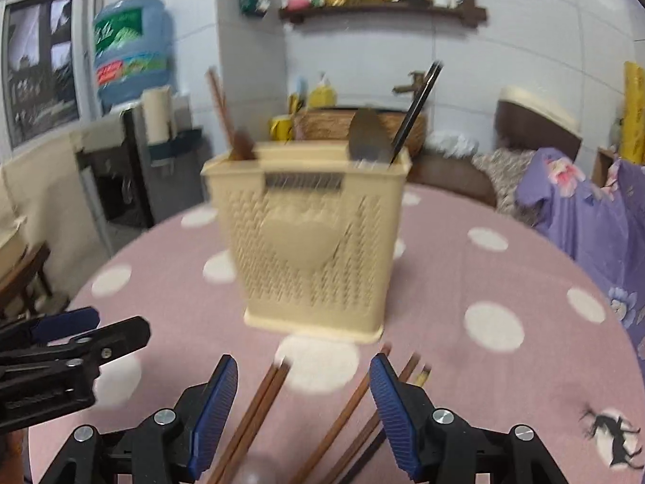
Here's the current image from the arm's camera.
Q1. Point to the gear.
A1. not in the image

